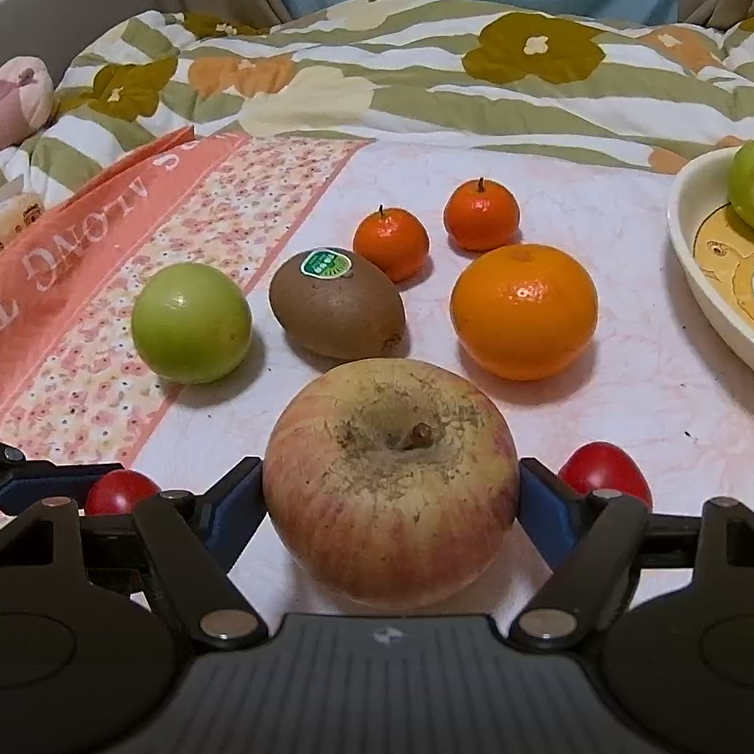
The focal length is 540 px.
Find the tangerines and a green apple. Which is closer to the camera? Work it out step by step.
Tangerines: pixel (391, 242), depth ~ 25.7 cm
Green apple: pixel (191, 322), depth ~ 21.7 cm
Compare the depths: 21.7 < 25.7
Closer to the camera: green apple
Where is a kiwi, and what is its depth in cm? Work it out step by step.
Pixel: (337, 304)
Opposite edges: (272, 313), (400, 295)
Span in the image = sqrt((400 - 272)**2 + (313 - 295)**2) = 129 px
Actual span ~ 5.6 cm
Distance = focal length * actual span / span in the image = 540 * 5.6 / 129 = 23.4 cm
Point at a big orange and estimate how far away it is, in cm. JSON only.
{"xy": [522, 311], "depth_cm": 19.6}
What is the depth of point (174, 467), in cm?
21.6
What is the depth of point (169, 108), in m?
0.939
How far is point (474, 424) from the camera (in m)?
0.126
